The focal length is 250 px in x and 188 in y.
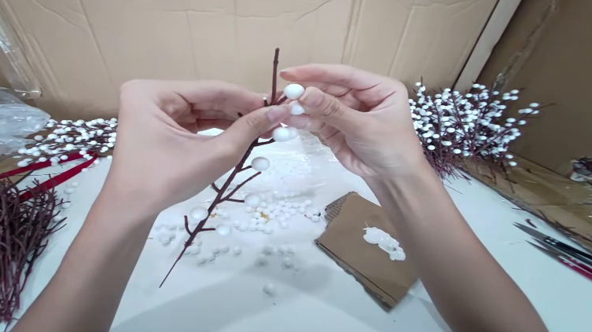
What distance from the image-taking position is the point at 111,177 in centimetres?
10.8

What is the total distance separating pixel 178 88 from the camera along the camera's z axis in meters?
0.104

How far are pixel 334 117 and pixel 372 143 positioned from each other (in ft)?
0.099

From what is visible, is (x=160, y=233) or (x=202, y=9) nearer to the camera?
(x=160, y=233)

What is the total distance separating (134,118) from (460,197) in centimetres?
53.5

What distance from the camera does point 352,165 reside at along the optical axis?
194 mm

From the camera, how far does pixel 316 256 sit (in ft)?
1.186

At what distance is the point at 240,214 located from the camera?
1.313ft

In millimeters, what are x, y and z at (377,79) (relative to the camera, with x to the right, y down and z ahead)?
(51, -72, 158)

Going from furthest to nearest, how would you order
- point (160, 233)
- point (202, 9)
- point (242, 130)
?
point (202, 9)
point (160, 233)
point (242, 130)

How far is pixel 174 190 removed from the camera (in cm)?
10.8

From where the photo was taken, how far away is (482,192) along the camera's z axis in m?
0.515

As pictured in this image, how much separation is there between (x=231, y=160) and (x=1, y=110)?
647 mm

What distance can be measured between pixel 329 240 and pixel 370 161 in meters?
0.246

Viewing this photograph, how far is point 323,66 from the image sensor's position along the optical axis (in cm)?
13.8

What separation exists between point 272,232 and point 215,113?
0.941ft

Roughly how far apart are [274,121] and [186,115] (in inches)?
2.01

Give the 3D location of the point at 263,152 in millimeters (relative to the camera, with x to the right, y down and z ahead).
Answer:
(-62, -35, 488)

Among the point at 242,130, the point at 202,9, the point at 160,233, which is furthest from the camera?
the point at 202,9

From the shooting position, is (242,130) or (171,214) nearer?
(242,130)

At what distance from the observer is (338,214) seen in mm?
418

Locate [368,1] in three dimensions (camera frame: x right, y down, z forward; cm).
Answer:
(15.4, -45.0, 47.8)
